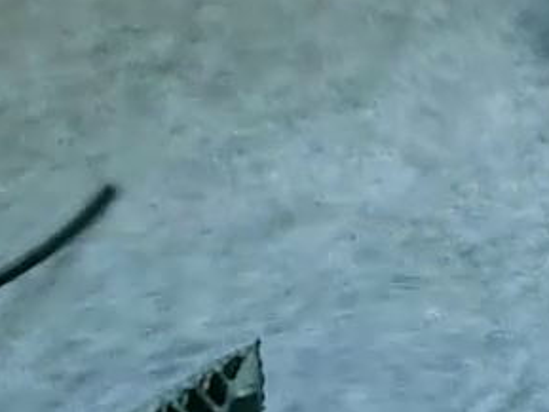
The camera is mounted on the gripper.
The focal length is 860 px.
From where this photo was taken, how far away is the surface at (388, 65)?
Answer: Its depth is about 0.269 meters.
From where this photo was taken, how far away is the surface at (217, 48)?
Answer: Its depth is about 0.294 meters.
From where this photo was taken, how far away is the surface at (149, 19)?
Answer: Its depth is about 0.310 meters.
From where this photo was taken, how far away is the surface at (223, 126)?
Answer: Its depth is about 0.276 meters.
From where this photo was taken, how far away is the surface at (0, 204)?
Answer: Its depth is about 0.285 meters.
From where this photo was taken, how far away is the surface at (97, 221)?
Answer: Its depth is about 0.270 meters.
